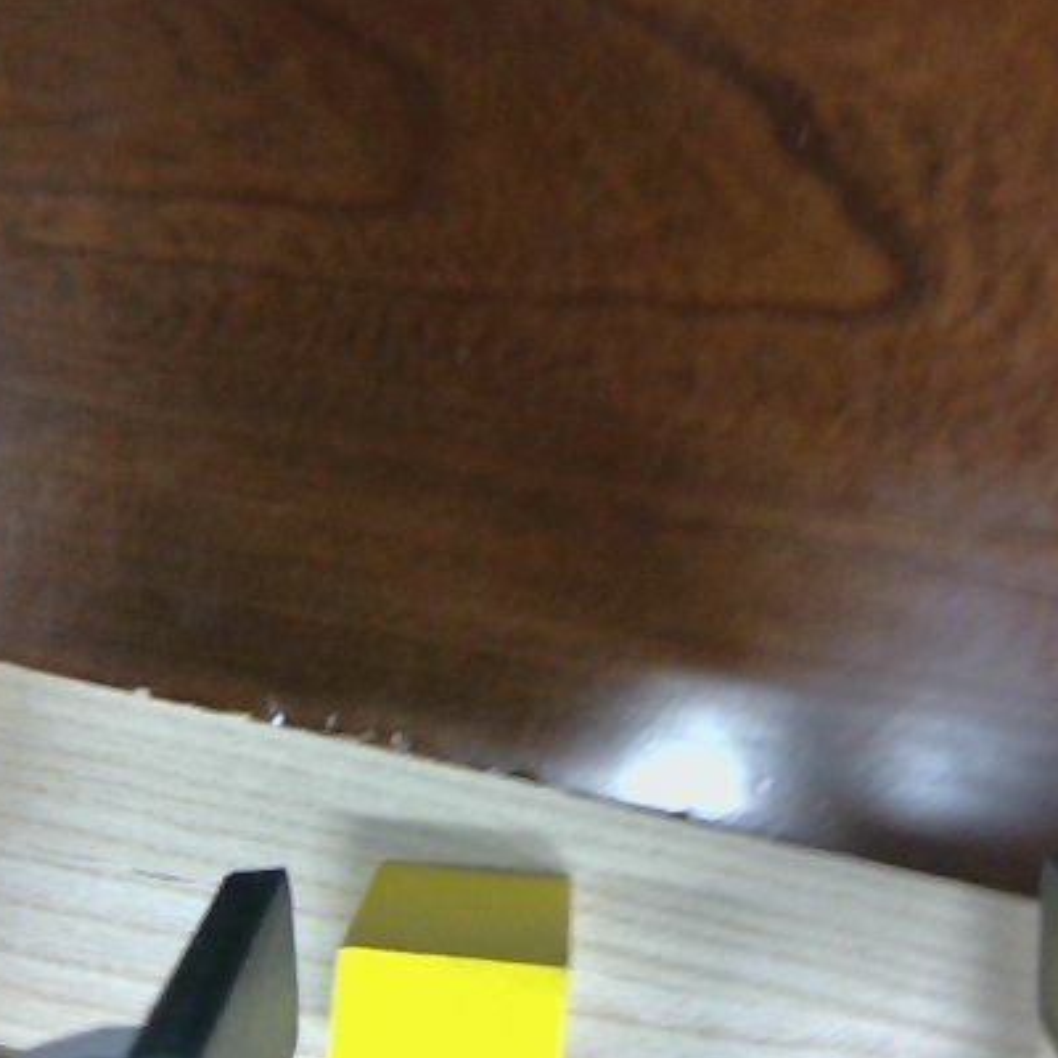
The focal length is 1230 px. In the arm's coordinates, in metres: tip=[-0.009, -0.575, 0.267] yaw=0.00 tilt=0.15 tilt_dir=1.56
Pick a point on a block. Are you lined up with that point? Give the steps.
Block: pixel (453, 961)
Spot straight below the gripper: (635, 785)
Offset right in the picture ≈ -0.037 m
Offset up in the picture ≈ -0.046 m
Picture right, in the arm's axes = (cos(yaw), sin(yaw)) = (cos(0.00), sin(0.00)) = (1.000, 0.000)
Picture up, in the arm's axes = (-sin(yaw), cos(yaw)) = (0.000, 1.000)
Move = offset right × picture right + offset up × picture up = -0.037 × (1.000, 0.000) + (-0.046) × (0.000, 1.000) = (-0.037, -0.046) m
Target = tip + move = (-0.009, -0.575) + (-0.037, -0.046) = (-0.046, -0.621) m
Distance to move = √((-0.037)² + (-0.046)²) = 0.059 m
Lined up (within 0.02 m)? 0.059 ≥ 0.02, so no
